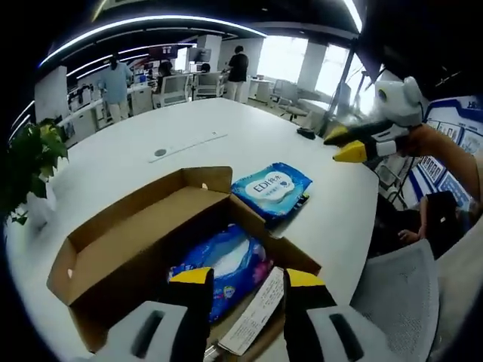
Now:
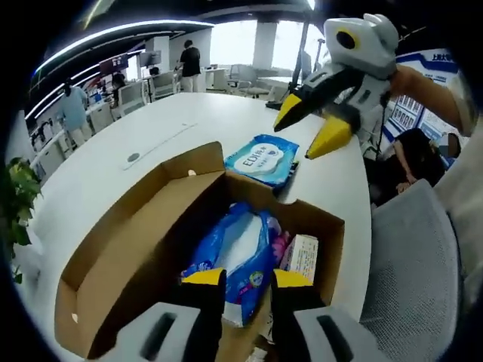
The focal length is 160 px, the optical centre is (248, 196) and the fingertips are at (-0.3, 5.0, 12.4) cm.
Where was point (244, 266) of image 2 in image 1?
[221, 278]
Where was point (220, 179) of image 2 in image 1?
[224, 201]
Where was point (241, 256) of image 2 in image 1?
[222, 269]
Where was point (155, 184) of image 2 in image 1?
[171, 186]
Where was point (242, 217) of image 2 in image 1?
[235, 238]
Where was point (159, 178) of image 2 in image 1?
[176, 182]
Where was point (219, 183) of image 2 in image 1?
[223, 204]
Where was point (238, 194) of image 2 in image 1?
[236, 218]
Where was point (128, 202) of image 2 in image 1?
[144, 195]
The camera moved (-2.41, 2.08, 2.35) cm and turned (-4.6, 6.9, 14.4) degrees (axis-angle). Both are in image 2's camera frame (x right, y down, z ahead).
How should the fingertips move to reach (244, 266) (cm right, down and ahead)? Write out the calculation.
Same point in image 1: (221, 278)
Lens distortion: small
Corrected for the turn = (221, 278) rotated by (4.6, -6.9, -14.4) degrees = (222, 270)
Parallax in x = 222 − 244 = -22 px
Pixels from centre = 222 − 248 = -26 px
Depth = (focal length × move right − pixels from centre × move ahead) ÷ parallax = (160 × (-2.41) − (-26) × 2.35) ÷ (-22) = (-385.6 − (-61.1)) ÷ (-22) = -324.5 ÷ (-22) = 14.8 cm
Right of the camera ≈ -0.5 cm
Down from the camera ≈ 7.0 cm
Offset = (right, down, depth) − fingertips = (-0.5, 7.0, 14.8) − (-0.3, 5.0, 12.4) = (-0.2, 2.0, 2.4) cm
Would the fingertips close on that exact spot? no
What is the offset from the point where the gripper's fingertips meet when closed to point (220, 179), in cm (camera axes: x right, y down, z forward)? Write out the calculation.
Same point in image 1: (224, 201)
Lens distortion: small
Corrected for the turn = (224, 201) rotated by (4.6, -6.9, -14.4) degrees = (205, 197)
Parallax in y = 197 − 179 = 18 px
Pixels from centre = 197 − 196 = 1 px
Depth = (focal length × move down − pixels from centre × move ahead) ÷ parallax = (160 × 2.08 − 1 × 2.35) ÷ 18 = (332.8 − 2.35) ÷ 18 = 330.45 ÷ 18 = 18.4 cm
Right of the camera = (x − centre x) × depth ÷ focal length = (220 − 248) × 18.4 ÷ 160 = -3.2 cm
Down from the camera = (y − centre y) × depth ÷ focal length = (179 − 196) × 18.4 ÷ 160 = -2.0 cm
Offset = (right, down, depth) − fingertips = (-3.2, -2.0, 18.4) − (-0.3, 5.0, 12.4) = (-2.9, -7.0, 6.0) cm
Would the fingertips close on that exact spot? no
